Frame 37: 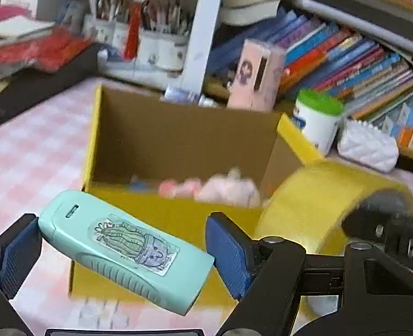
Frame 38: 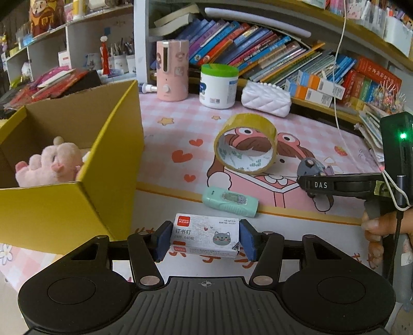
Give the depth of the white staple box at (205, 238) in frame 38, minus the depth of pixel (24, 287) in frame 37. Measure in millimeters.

-172

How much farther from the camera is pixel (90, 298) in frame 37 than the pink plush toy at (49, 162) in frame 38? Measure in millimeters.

154

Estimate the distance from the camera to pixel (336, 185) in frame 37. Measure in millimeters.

189

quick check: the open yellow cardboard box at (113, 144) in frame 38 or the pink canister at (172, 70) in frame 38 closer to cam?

open yellow cardboard box

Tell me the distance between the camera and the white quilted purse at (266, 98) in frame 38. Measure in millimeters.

419

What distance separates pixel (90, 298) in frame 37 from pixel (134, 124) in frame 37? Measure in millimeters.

223

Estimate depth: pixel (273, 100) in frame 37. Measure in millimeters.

726

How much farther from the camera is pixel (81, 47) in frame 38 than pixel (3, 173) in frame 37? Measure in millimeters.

132

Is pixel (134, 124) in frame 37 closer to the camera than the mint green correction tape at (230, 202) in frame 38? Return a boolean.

false

